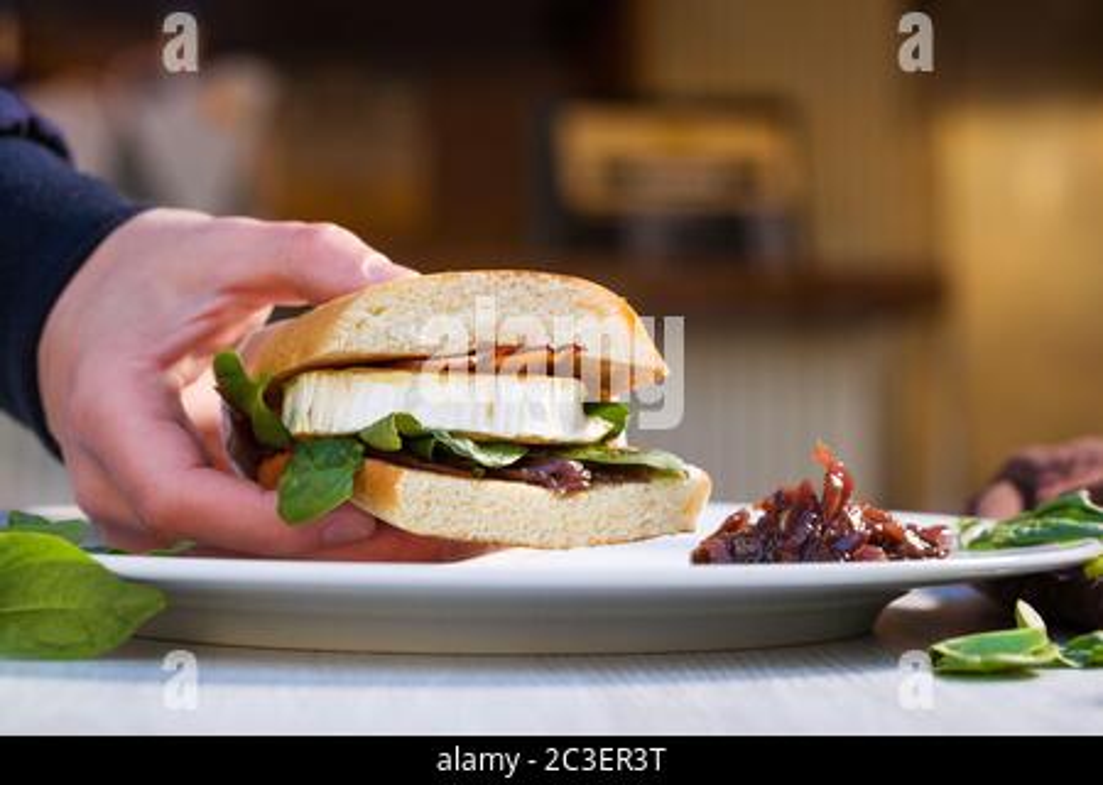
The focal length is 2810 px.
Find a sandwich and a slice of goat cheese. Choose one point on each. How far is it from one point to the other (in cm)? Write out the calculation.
Sandwich: pixel (462, 413), depth ≈ 70.6 cm
Slice of goat cheese: pixel (442, 405), depth ≈ 70.5 cm
Gap across the image ≈ 0.5 cm
Depth gap = 70.6 - 70.5 = 0.1 cm
Distance = √(gap across the image² + depth gap²) = √(0.5² + 0.1²) = 0.5 cm
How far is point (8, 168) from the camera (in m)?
0.857
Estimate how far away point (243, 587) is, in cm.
59.6
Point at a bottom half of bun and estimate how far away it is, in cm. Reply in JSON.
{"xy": [530, 506], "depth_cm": 70.1}
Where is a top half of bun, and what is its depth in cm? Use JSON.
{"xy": [466, 325], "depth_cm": 69.9}
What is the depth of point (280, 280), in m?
0.751
